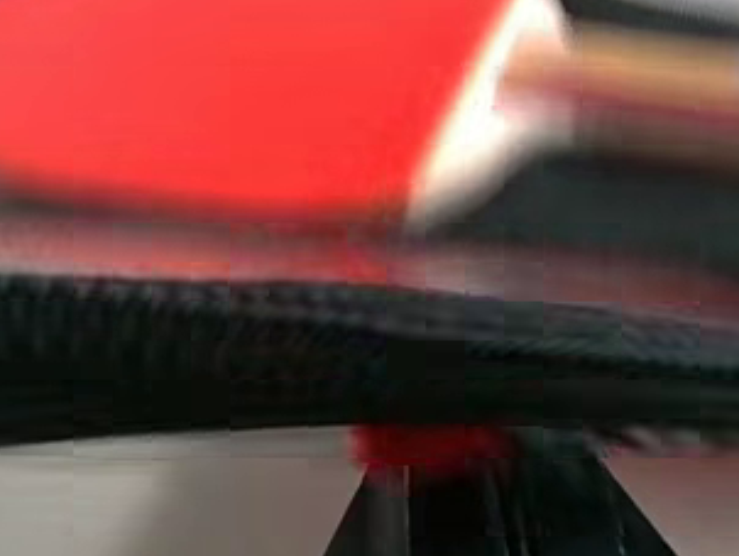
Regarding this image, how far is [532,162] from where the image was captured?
0.717 ft

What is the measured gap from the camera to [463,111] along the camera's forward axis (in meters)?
0.228

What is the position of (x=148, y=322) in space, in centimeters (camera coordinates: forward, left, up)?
(6.7, 1.5, -0.3)

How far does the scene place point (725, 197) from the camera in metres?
0.208

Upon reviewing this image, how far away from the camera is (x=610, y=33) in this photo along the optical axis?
26.5 cm

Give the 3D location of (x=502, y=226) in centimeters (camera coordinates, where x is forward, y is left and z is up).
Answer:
(20.1, -2.8, 1.0)

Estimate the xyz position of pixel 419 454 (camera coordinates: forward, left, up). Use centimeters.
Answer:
(7.5, -0.4, -1.4)

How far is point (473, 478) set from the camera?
0.245ft

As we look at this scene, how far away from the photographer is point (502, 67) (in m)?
0.238

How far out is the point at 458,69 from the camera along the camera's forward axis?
238mm

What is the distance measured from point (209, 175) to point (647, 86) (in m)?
0.102

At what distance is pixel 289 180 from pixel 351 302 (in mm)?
144

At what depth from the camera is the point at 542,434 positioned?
80 millimetres

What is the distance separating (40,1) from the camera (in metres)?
0.274
